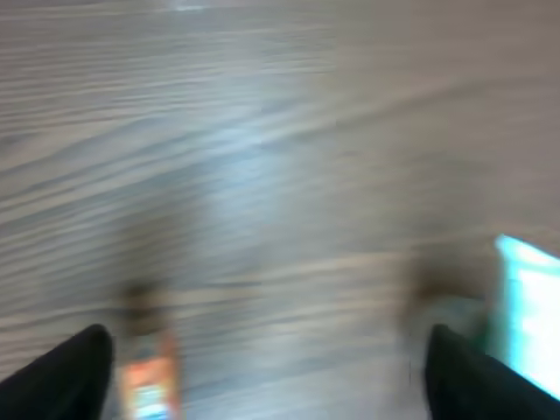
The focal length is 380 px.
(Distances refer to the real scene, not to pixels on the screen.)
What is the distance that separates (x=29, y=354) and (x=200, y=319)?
0.372ft

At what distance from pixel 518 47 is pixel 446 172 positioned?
0.126m

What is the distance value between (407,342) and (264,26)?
266 millimetres

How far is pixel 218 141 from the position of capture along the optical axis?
0.881ft

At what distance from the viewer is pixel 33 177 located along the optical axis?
24.1 cm

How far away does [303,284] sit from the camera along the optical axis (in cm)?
28.4

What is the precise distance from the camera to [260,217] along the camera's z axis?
276mm

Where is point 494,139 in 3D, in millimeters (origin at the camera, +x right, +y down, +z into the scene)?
(176, -58, 319)

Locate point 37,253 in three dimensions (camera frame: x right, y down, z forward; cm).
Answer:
(-16.0, 2.9, 24.2)

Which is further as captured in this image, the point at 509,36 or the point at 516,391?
the point at 509,36

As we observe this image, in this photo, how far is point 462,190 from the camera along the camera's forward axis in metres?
0.313

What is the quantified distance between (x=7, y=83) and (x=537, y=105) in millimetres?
406

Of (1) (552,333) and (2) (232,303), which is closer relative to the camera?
(1) (552,333)

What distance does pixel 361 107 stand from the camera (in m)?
0.293

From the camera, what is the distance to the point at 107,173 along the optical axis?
25.2 centimetres

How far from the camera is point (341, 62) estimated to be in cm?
28.9

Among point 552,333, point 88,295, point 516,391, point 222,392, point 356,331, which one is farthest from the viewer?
point 356,331

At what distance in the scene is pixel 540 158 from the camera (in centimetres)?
33.0

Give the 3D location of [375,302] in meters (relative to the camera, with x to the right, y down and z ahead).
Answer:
(0.073, 0.072, 0.297)

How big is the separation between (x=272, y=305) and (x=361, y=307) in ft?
0.229

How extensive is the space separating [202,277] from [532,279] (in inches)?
7.85

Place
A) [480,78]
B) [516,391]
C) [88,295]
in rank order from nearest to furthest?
[516,391], [88,295], [480,78]

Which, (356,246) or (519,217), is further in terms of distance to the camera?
(519,217)
